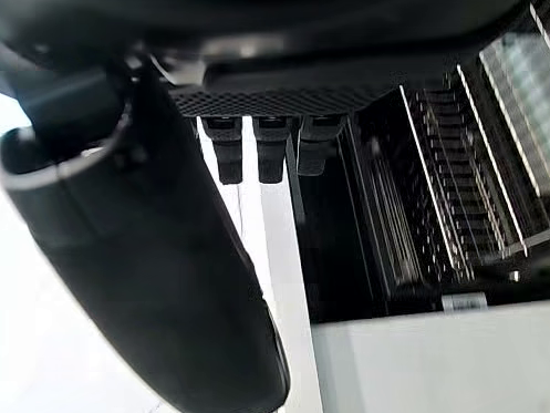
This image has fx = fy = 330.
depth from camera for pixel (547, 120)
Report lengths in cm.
About 53.2 cm
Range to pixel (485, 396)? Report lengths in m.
About 0.374 m
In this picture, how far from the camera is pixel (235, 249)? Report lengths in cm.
About 6.4 cm
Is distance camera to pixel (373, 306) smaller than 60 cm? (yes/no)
Yes
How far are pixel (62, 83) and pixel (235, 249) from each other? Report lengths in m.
About 0.038 m
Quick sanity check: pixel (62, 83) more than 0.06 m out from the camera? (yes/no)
No
